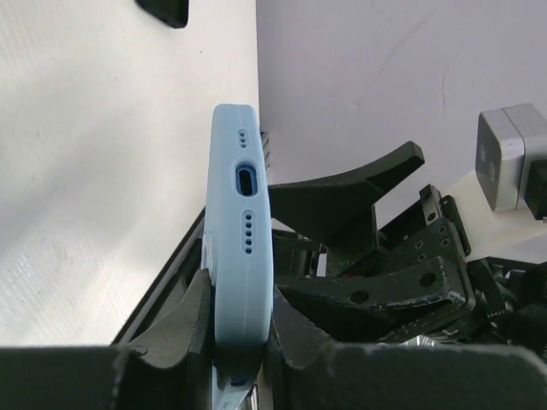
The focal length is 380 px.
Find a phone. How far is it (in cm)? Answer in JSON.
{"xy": [238, 250], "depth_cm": 8.9}
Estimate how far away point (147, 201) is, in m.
0.36
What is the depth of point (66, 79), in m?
0.24
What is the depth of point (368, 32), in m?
0.59
